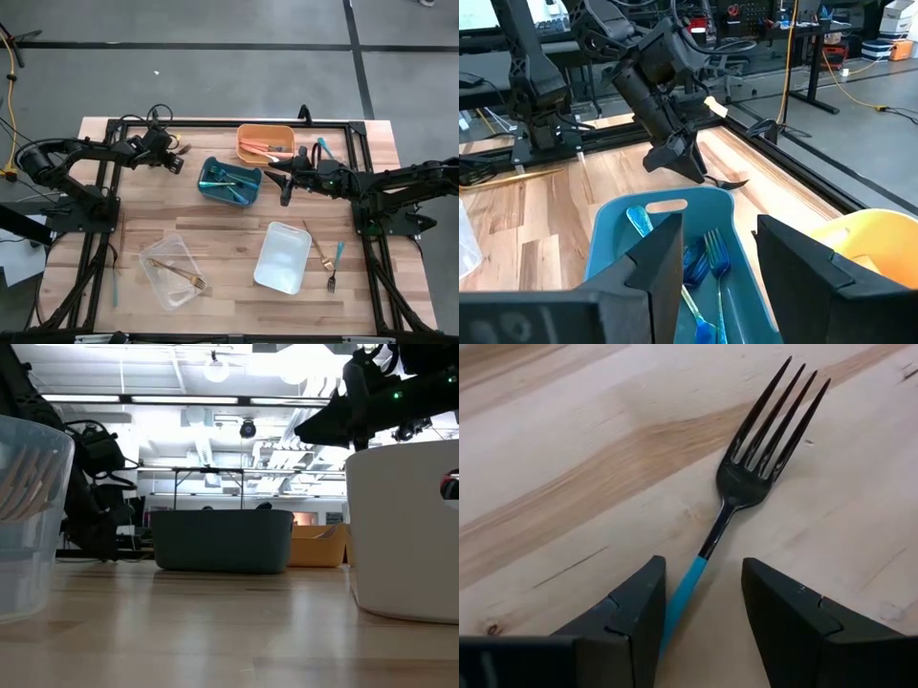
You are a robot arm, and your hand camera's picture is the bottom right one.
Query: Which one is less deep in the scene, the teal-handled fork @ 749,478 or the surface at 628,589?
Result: the surface at 628,589
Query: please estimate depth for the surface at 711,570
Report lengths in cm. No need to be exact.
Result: 10 cm
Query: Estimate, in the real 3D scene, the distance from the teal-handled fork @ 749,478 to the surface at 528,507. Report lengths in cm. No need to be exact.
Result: 7 cm
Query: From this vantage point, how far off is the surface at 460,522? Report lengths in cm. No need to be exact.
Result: 10 cm
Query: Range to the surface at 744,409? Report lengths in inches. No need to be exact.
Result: 4 in
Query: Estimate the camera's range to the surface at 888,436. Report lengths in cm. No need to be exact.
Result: 12 cm
